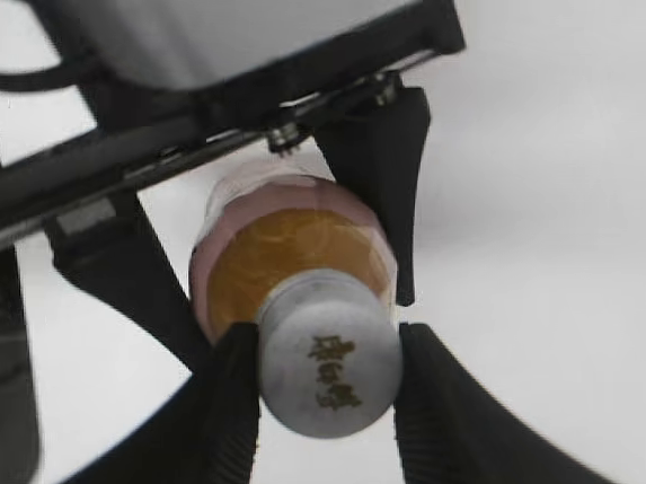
[request] Planning a pinch grasp: is the cap narrower than the 1.6 centimetres finger gap?
[reply] no
